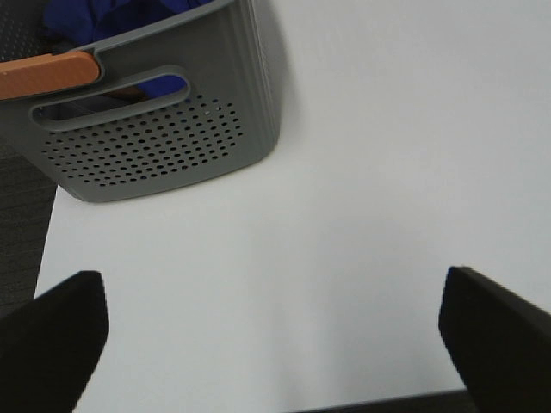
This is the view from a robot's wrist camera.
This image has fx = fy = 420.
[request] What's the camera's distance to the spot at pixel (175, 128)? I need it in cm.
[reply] 36.3 centimeters
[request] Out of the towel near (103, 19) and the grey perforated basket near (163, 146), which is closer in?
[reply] the grey perforated basket
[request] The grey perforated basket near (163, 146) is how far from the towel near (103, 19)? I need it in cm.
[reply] 17.8 centimeters
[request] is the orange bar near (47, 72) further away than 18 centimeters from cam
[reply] yep
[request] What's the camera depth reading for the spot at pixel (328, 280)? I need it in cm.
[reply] 36.3 centimeters
